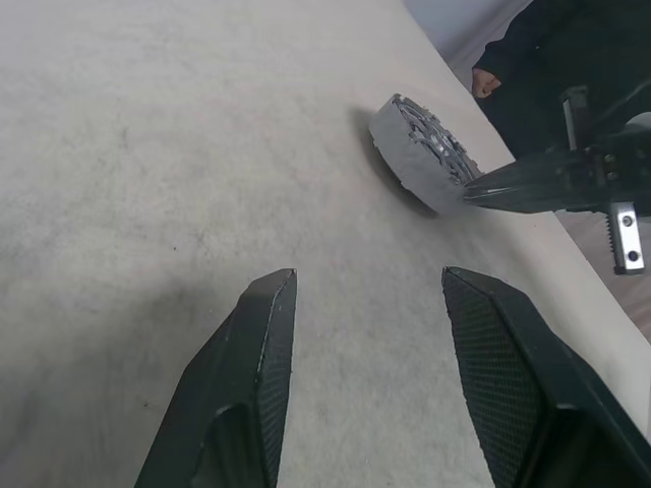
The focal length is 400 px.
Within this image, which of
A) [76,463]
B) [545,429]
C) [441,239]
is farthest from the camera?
[441,239]

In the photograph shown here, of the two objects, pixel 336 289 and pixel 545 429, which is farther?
pixel 336 289

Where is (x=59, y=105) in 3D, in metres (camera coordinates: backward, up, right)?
(-0.129, 0.046, -0.087)

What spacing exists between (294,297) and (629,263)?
0.18 m

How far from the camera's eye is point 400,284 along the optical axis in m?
0.20

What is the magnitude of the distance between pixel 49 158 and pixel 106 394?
0.07 meters

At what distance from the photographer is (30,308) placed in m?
0.09

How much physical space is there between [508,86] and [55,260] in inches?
40.96

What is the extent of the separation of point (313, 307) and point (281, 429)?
2.99 inches

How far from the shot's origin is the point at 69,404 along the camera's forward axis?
0.09 metres

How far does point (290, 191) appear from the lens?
0.18m

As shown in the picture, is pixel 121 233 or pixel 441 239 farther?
pixel 441 239

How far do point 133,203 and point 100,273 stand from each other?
2.9cm

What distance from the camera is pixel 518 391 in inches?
2.55

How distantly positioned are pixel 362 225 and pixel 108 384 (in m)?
0.14

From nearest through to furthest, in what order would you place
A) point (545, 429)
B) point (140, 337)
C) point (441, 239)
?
point (545, 429) < point (140, 337) < point (441, 239)

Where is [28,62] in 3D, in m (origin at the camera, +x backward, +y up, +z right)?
(-0.131, 0.061, -0.099)

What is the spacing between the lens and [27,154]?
0.371 ft

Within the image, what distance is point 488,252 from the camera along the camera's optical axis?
310 millimetres

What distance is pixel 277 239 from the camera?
16.3 centimetres

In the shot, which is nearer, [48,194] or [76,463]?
[76,463]

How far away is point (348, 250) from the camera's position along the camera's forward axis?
0.19 meters

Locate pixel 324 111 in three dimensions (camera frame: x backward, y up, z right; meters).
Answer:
(-0.258, 0.087, -0.001)
